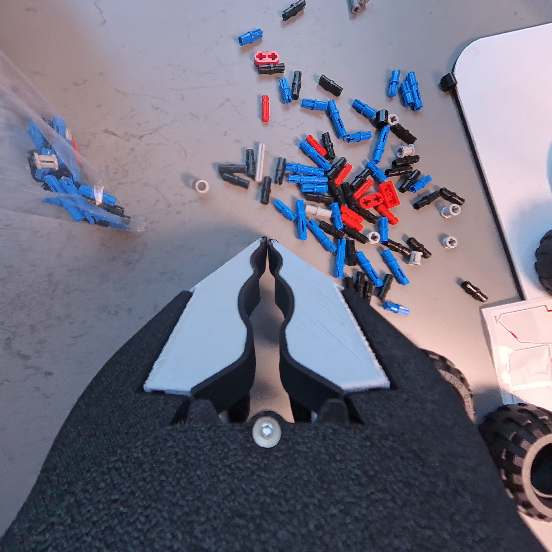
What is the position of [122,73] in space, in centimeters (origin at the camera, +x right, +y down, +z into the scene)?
(-9.3, -12.2, 14.7)

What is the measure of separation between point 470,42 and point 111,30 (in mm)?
234

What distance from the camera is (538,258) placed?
163 millimetres

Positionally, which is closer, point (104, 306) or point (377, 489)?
point (377, 489)

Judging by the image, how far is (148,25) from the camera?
14.9 centimetres

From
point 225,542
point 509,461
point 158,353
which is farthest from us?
point 509,461

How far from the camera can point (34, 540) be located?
0.041 metres

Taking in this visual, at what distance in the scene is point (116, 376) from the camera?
6.6 centimetres

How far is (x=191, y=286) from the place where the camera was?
149mm

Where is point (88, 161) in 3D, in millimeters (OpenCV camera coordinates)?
(-109, -66, 142)

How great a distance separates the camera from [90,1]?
146 mm

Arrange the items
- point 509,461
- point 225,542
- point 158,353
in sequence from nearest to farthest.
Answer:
point 225,542
point 158,353
point 509,461

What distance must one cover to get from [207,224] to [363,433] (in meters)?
0.130

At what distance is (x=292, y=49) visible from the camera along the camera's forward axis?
0.521 ft

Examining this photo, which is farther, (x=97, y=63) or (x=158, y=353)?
(x=97, y=63)

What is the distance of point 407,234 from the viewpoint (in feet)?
0.538

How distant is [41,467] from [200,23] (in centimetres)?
27.1

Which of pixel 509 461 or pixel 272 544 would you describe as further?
pixel 509 461

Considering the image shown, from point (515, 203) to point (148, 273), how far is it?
0.234 metres

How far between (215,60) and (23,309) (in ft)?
0.603

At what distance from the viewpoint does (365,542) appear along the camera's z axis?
0.134ft

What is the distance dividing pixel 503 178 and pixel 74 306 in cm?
27.4

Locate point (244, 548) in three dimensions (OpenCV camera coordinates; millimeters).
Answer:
(-5, 41, 40)
